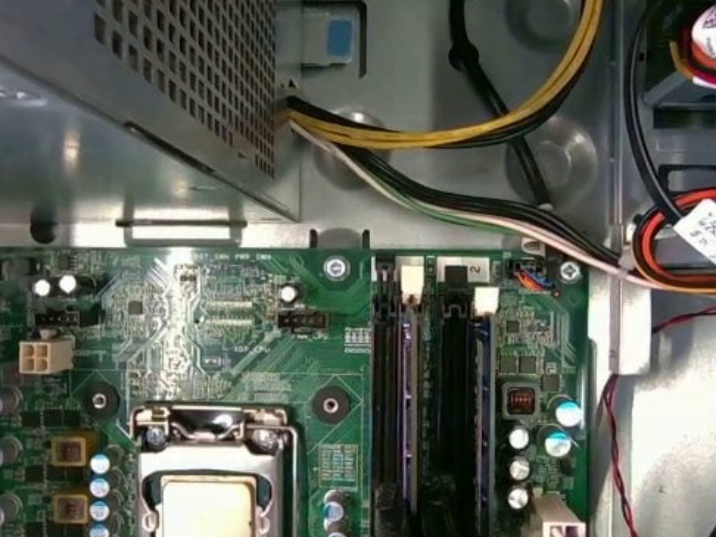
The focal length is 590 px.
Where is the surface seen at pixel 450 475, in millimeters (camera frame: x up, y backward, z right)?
(-59, -165, 26)

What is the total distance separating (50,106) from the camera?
0.208 ft

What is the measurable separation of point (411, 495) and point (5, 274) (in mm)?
147

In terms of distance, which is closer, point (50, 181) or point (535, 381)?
point (50, 181)

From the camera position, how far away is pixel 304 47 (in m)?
0.20

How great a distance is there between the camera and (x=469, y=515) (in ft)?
0.53

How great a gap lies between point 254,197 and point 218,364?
0.07 meters

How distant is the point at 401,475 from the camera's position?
16.0 centimetres

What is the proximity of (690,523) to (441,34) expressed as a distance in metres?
0.18

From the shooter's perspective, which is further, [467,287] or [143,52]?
[467,287]

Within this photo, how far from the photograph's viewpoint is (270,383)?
18.6cm

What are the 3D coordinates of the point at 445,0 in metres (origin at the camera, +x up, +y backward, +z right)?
(0.089, -0.195, 0.029)

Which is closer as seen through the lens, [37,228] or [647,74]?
[647,74]

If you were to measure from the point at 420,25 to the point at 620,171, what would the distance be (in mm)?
81

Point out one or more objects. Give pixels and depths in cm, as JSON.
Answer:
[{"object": "green motherboard", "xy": [202, 321], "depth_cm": 18.8}]

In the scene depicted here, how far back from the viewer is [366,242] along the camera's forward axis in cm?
19.4

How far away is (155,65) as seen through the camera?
0.267 ft

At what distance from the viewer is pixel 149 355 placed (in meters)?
0.19
